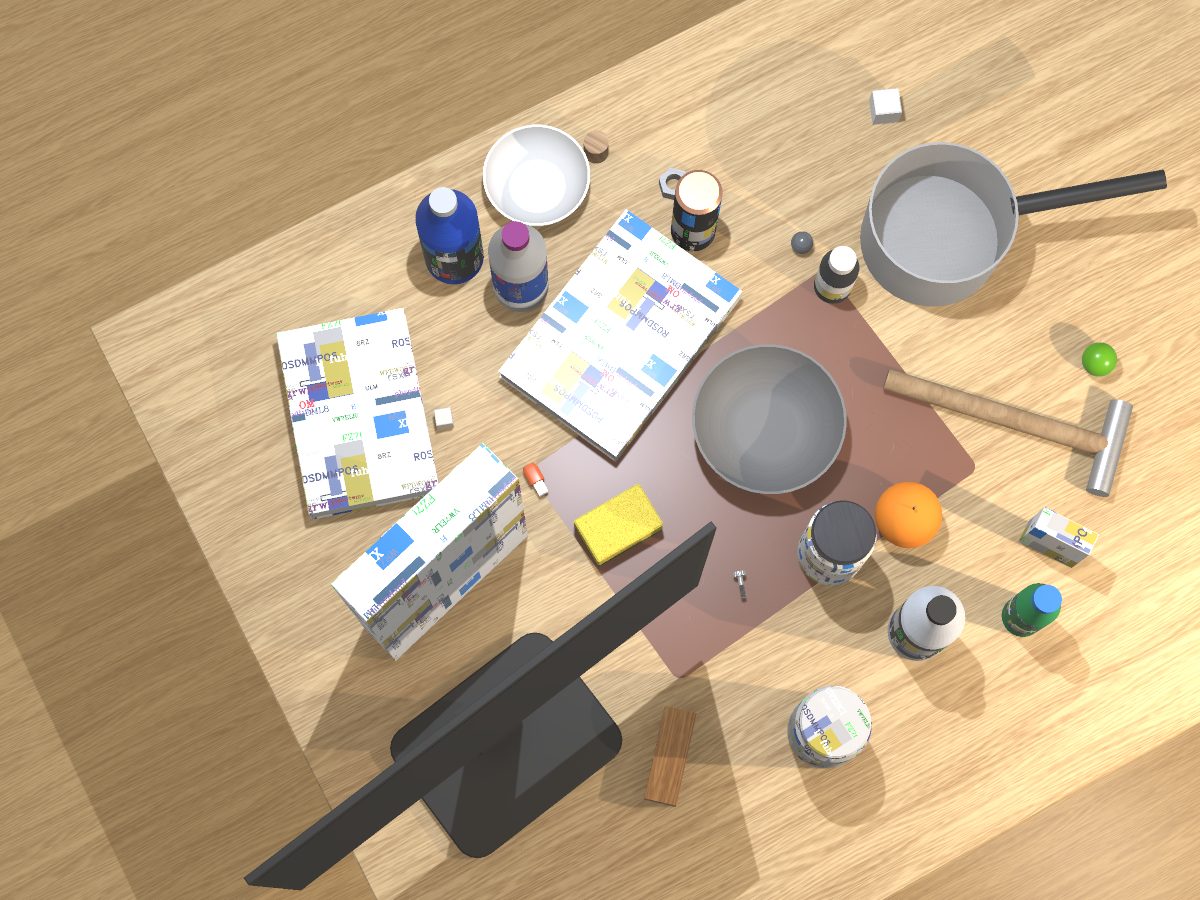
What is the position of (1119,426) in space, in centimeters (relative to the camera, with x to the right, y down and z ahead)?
(59.4, -2.7, 225.4)

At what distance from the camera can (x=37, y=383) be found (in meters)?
3.139

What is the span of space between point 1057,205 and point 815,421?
14.45 inches

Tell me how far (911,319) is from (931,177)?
0.583 ft

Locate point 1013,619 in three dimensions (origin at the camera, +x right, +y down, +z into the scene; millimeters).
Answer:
(457, 187, 2179)

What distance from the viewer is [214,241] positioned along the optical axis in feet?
10.483

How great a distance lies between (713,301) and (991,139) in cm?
40.0

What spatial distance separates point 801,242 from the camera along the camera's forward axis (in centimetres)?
230.4

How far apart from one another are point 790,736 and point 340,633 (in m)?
0.516

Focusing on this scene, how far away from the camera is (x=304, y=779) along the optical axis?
299.7 cm

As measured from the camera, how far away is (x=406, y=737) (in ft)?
7.168

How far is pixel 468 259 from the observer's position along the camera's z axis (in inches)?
88.64

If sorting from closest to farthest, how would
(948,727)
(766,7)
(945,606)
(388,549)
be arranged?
(388,549), (945,606), (948,727), (766,7)

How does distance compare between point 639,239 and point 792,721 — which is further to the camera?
point 639,239

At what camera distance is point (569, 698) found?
219.6cm

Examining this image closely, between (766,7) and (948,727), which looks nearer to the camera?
(948,727)

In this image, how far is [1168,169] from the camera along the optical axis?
2355mm
